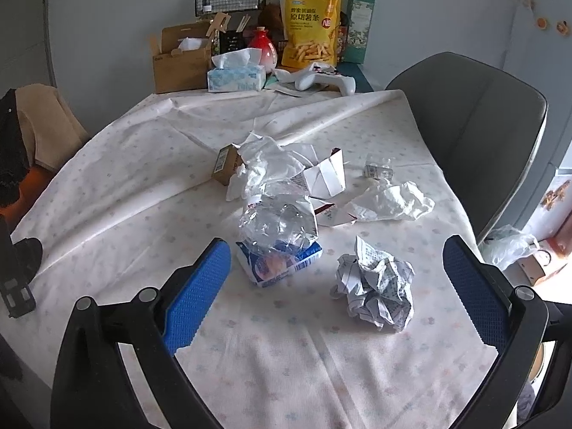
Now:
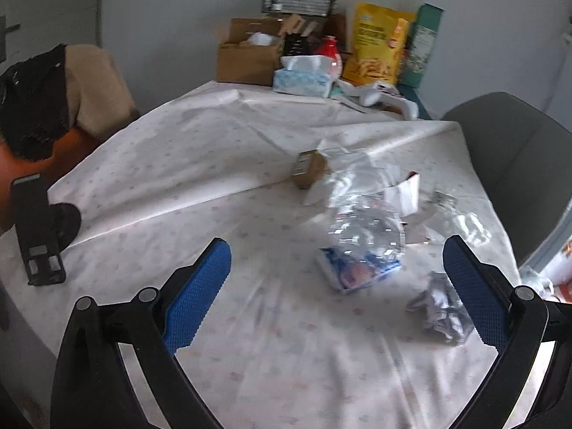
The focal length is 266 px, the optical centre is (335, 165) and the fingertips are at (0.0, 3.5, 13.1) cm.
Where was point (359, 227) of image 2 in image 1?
[271, 215]
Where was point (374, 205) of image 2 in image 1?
[287, 190]
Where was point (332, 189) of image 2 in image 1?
[246, 180]
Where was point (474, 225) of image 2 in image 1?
[411, 195]
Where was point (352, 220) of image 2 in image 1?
[261, 209]
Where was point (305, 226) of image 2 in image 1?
[227, 222]
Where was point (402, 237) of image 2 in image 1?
[315, 220]
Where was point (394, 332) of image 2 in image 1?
[319, 323]
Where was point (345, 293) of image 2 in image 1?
[261, 285]
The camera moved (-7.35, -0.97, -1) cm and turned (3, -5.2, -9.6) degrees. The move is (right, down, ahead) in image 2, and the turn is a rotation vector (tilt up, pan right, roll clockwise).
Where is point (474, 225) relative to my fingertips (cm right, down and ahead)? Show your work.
Match in image 1: (411, 195)
Lens distortion: too large to triangulate
Estimated depth ≈ 31.7 cm
Right of the camera ≈ 18.7 cm
Down from the camera ≈ 8.1 cm
From the fingertips = (right, down, depth) − fingertips = (18.7, 8.1, 31.7) − (0.0, 3.5, 13.1) = (18.7, 4.6, 18.6) cm
Would closing now pinch that exact spot? no
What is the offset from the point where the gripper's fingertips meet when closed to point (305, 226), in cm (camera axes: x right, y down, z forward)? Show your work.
Match in image 1: (227, 222)
Lens distortion: too large to triangulate
Estimated depth ≈ 29.8 cm
Right of the camera ≈ -3.4 cm
Down from the camera ≈ 7.0 cm
From the fingertips = (right, down, depth) − fingertips = (-3.4, 7.0, 29.8) − (0.0, 3.5, 13.1) = (-3.4, 3.5, 16.7) cm
Would closing now pinch that exact spot? no
